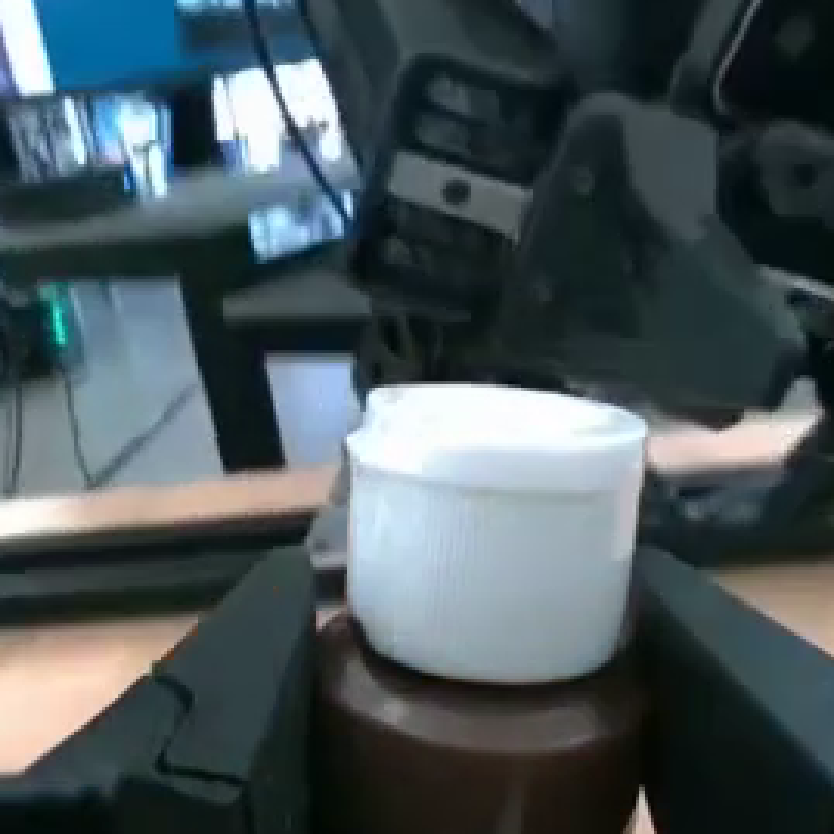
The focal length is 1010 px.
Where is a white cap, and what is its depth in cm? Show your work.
Location: (494, 541)
Opposite edges: (349, 524), (633, 544)
Size in pixels = √((633 - 349)² + (544 - 524)²) = 285 px
Actual size ≈ 2.5 cm
Depth = focal length × actual size / size in pixels = 1010 × 2.5 / 285 = 8.9 cm
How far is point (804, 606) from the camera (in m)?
0.401
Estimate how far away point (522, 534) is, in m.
0.083
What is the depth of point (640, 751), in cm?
8.9
